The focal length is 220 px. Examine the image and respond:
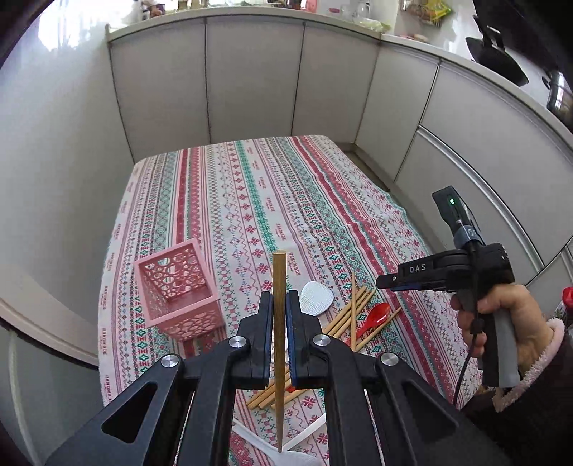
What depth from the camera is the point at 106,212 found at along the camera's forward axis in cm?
59.2

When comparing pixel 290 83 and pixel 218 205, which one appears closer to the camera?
pixel 218 205

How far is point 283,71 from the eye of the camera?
746 millimetres

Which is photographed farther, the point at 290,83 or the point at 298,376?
the point at 290,83

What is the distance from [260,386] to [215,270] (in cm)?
26.8

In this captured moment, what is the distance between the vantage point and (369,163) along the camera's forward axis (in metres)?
1.11

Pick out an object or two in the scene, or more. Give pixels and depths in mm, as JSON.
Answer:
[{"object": "red spoon", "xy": [374, 317], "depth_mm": 290}, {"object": "patterned tablecloth", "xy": [250, 200], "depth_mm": 429}, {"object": "pink perforated holder", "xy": [178, 290], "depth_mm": 275}, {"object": "single wooden chopstick", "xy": [279, 272], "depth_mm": 111}, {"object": "white rice paddle", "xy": [316, 298], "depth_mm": 298}]

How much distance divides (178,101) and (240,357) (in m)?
1.00

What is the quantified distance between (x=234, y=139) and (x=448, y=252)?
102.1 centimetres

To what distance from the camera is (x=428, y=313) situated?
30.0 cm

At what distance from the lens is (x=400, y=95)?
0.71 meters

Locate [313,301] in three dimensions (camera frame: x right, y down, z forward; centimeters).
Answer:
(4.6, 8.2, 29.4)

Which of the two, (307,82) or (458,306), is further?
(307,82)

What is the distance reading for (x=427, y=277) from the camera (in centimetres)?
18.0

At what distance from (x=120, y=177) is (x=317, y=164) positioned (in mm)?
782

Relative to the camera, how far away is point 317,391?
228 millimetres

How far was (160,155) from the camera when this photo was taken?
51.4cm

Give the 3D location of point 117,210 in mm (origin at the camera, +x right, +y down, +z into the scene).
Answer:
(-629, -123, 676)
